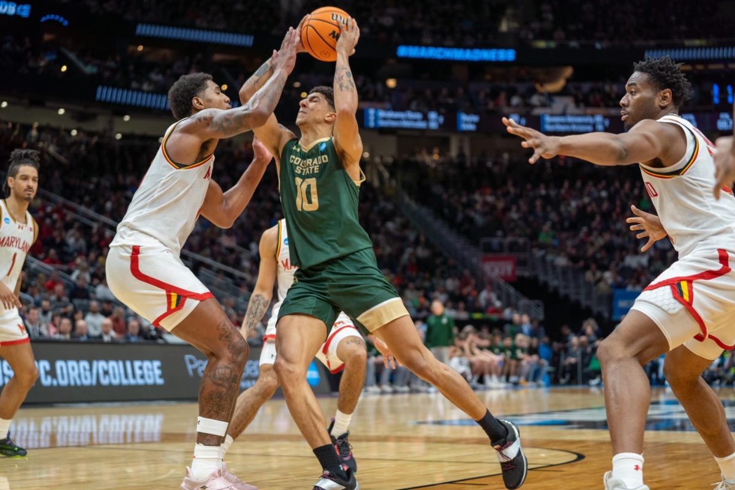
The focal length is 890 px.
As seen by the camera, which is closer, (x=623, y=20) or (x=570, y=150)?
(x=570, y=150)

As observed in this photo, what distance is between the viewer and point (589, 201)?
33.8 meters

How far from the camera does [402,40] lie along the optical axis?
35875mm

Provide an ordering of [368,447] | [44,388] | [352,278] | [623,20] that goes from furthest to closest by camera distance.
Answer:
[623,20] → [44,388] → [368,447] → [352,278]

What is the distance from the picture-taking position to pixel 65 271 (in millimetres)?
20469

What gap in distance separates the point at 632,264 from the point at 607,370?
2596 centimetres

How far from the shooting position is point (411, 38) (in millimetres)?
36188

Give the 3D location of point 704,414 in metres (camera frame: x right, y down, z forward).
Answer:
(1.93, 0.97, 5.06)

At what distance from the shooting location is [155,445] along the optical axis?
8711 mm

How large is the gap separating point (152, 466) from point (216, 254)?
18.1 meters

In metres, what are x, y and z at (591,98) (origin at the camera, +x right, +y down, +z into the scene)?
(9.16, -6.00, 36.22)

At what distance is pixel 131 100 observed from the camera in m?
28.4

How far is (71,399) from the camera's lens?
46.8 ft

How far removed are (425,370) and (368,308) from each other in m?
0.51

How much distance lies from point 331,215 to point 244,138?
30.4 metres

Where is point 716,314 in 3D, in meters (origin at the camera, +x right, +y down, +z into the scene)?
(1.79, 0.36, 4.53)

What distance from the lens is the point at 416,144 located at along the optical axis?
38.5 meters

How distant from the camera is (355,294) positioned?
5.32m

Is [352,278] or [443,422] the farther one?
[443,422]

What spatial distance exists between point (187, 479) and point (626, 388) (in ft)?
8.42

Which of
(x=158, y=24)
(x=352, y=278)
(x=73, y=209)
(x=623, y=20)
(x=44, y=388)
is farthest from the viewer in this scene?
(x=623, y=20)

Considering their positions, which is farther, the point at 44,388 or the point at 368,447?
the point at 44,388

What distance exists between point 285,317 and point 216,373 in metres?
0.56
